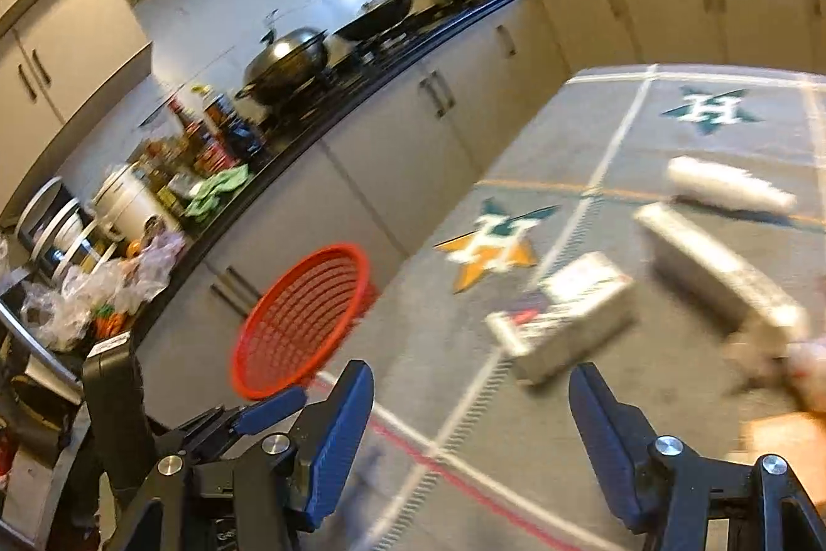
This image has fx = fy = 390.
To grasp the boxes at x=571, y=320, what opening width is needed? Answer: about 50 mm
